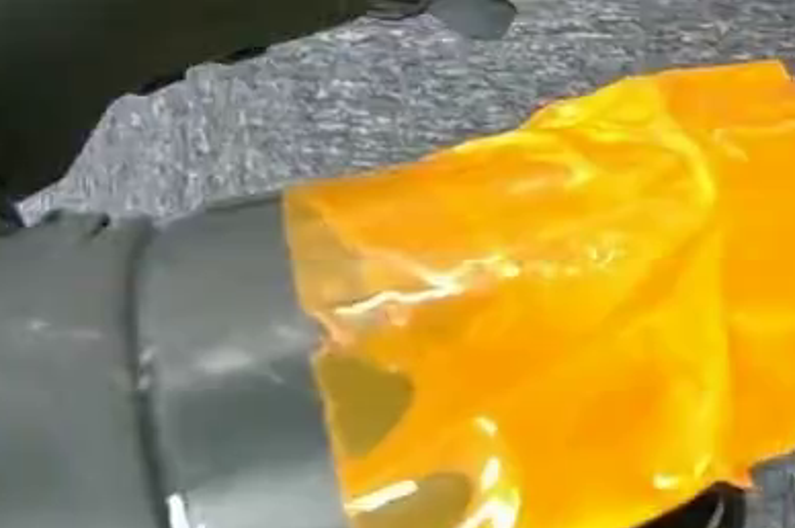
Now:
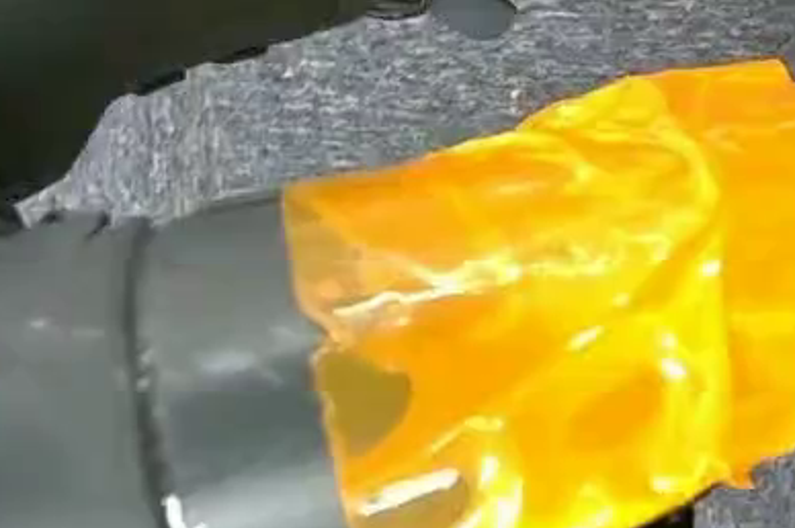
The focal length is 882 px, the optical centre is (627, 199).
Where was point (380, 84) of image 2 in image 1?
[411, 105]
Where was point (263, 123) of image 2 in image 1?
[296, 144]
